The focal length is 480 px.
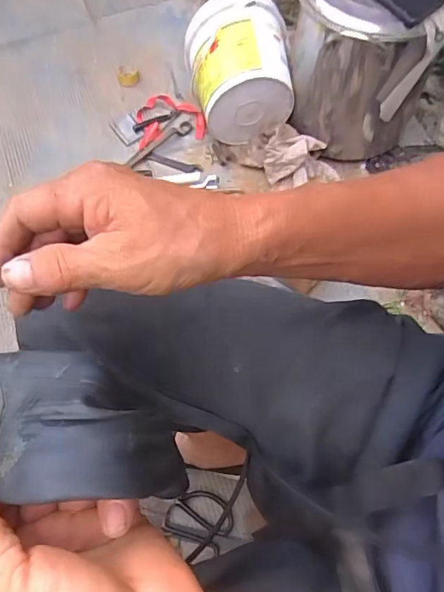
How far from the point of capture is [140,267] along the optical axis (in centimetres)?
23.0

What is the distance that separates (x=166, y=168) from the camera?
1047 mm

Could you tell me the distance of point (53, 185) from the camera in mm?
234

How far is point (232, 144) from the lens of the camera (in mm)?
1075

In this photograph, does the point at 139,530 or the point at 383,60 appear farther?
the point at 383,60

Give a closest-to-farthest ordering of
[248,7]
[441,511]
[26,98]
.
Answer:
[441,511]
[248,7]
[26,98]

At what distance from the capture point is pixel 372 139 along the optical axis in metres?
1.068

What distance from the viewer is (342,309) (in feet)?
1.261

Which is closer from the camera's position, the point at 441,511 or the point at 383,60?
the point at 441,511

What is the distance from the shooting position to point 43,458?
0.164 meters

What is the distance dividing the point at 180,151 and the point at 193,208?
2.916ft

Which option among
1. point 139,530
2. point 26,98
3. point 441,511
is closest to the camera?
point 139,530

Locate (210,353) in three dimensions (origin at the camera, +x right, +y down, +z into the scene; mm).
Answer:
(-9, 44, 355)

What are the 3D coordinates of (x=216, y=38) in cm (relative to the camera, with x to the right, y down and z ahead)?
(-1.5, -47.8, 96.7)

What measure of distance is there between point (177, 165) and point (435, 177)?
79.8cm

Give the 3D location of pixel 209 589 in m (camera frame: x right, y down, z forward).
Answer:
(-0.008, 0.204, 0.308)

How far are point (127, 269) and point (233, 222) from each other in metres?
0.058

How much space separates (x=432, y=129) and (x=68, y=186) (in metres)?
1.042

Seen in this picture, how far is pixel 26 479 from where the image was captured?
161 millimetres

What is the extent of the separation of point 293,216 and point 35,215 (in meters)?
0.132

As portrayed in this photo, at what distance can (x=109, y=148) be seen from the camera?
1082 millimetres

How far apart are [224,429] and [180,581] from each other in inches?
8.59

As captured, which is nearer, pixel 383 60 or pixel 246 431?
pixel 246 431
